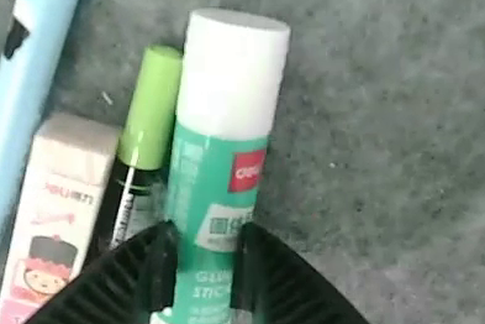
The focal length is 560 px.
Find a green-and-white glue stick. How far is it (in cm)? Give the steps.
Location: (217, 156)
Edge pixels: (168, 184), (256, 198)
Size in the image = √((256 − 168)² + (198 − 184)²) = 89 px
True size ≈ 1.9 cm
Depth = focal length × true size ÷ size in the image = 560 × 1.9 ÷ 89 = 12.0 cm
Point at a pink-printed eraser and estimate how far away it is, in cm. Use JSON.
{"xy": [52, 210], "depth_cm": 11.9}
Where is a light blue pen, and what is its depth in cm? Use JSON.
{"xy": [36, 68], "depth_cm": 11.1}
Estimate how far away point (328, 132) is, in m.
0.13
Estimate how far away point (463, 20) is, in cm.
11.7
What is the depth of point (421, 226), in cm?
13.5
